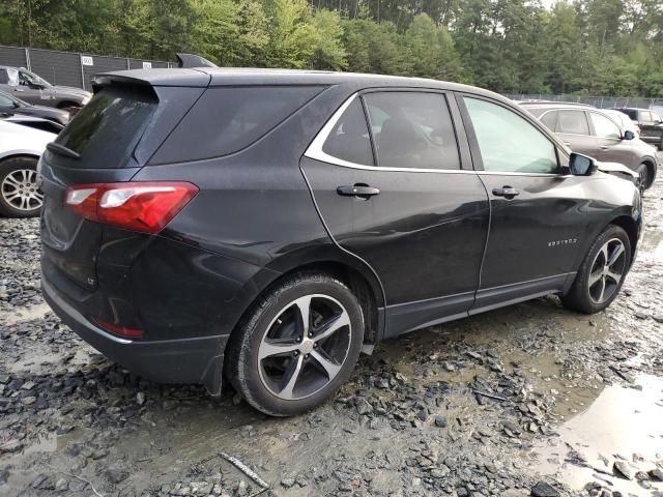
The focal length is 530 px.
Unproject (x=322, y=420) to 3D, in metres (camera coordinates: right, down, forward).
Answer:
(-0.05, 0.90, 2.78)

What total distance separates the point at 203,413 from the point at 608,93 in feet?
254

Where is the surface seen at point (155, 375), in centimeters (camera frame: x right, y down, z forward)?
(-78, 57, 237)

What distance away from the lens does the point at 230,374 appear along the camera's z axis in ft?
8.36

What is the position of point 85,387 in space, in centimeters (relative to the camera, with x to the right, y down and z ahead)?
(-135, 77, 292)

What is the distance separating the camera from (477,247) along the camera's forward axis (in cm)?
324

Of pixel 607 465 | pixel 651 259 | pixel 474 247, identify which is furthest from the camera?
pixel 651 259

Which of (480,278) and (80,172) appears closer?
(80,172)

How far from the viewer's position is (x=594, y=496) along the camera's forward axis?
235cm

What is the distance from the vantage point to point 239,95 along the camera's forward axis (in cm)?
248

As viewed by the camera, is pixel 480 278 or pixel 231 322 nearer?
pixel 231 322

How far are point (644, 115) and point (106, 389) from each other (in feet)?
75.9

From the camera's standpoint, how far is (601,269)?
4293 mm

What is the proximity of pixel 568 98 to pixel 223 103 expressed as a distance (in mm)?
61141

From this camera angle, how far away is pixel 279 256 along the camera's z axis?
2.42m

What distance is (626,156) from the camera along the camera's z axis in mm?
10195

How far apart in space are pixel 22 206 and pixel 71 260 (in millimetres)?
4612

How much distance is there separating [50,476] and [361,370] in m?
1.74

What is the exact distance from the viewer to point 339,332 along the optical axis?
2.84 metres

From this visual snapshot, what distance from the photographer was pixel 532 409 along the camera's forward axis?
9.82 feet

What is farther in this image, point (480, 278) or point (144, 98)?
point (480, 278)

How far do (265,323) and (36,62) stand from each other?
28169 mm

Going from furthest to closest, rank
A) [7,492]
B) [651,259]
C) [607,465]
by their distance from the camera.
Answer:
[651,259] → [607,465] → [7,492]
